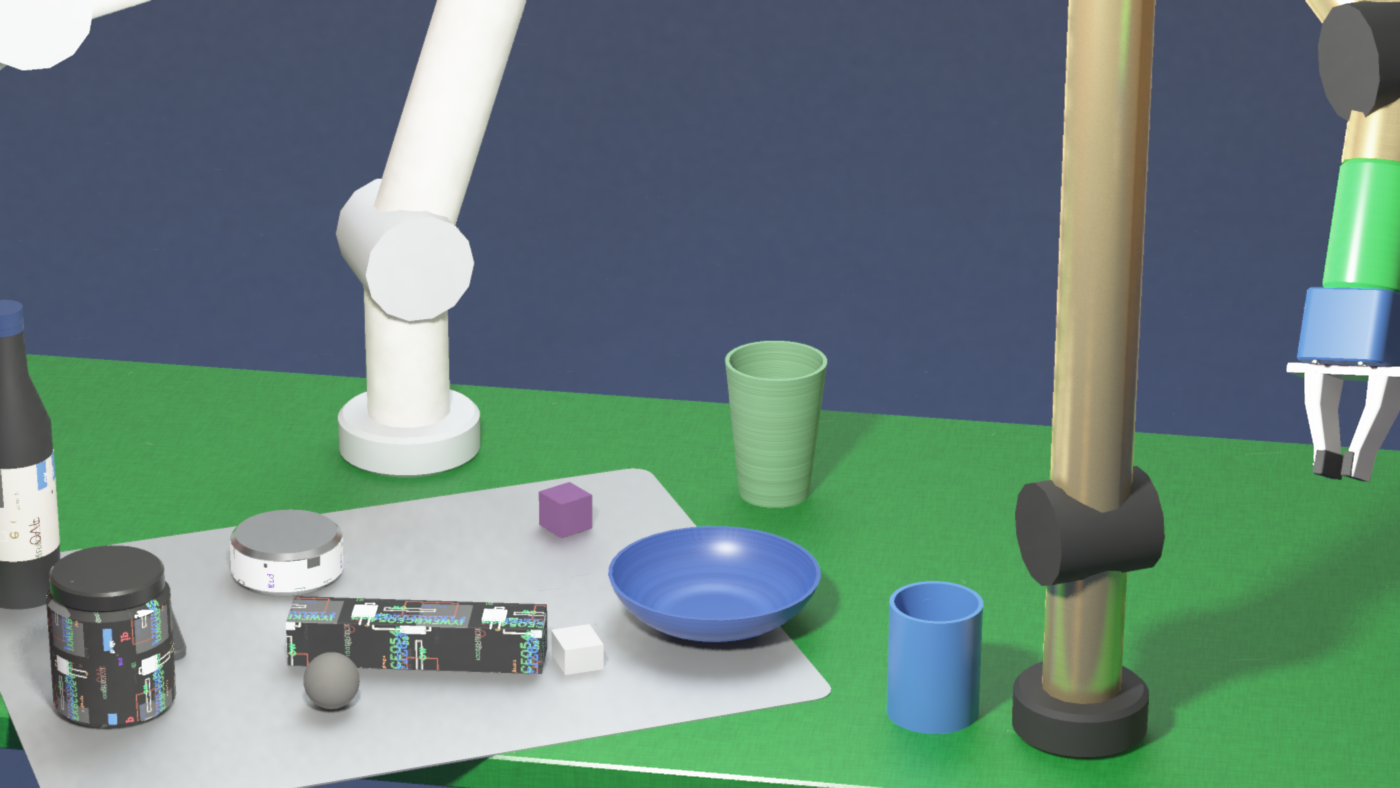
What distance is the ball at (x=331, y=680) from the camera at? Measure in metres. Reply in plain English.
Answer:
The ball at (x=331, y=680) has a depth from the camera of 2.7 m.
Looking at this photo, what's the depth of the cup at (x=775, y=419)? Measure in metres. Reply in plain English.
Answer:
Measured from the camera, the cup at (x=775, y=419) is 3.0 m away.
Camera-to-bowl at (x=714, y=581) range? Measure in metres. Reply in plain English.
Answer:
The camera is separated from the bowl at (x=714, y=581) by 2.9 m.
